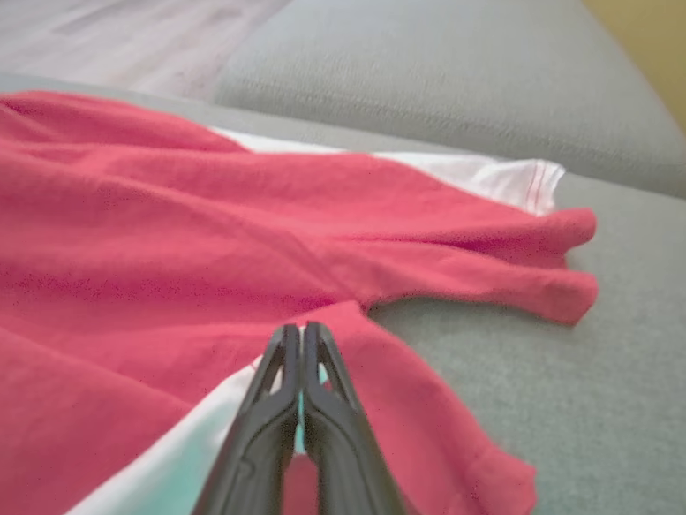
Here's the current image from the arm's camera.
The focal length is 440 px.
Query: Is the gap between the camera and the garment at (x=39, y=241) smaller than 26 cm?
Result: Yes
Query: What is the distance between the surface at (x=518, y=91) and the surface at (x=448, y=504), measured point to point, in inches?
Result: Estimated: 18.7 in.
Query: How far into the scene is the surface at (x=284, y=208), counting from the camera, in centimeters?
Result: The camera is 20.7 cm from the surface at (x=284, y=208).
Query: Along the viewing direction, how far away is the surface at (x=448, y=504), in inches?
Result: 4.9 in, roughly.
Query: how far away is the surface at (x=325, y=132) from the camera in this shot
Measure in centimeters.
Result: Approximately 33.2 cm.
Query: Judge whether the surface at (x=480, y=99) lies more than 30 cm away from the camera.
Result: Yes
